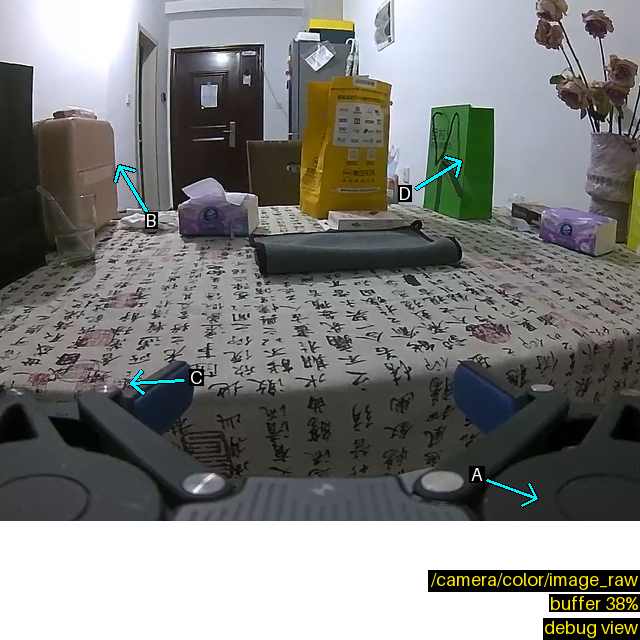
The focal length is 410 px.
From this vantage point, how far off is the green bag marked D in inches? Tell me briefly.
The green bag marked D appears at a camera distance of 35 in.
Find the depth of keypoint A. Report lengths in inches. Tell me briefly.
Along the camera's viewing axis, keypoint A is 2 in out.
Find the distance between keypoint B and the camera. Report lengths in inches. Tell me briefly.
The camera sees keypoint B at a depth of 119 in.
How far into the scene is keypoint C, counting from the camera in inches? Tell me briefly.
The camera is separated from keypoint C by 11 in.
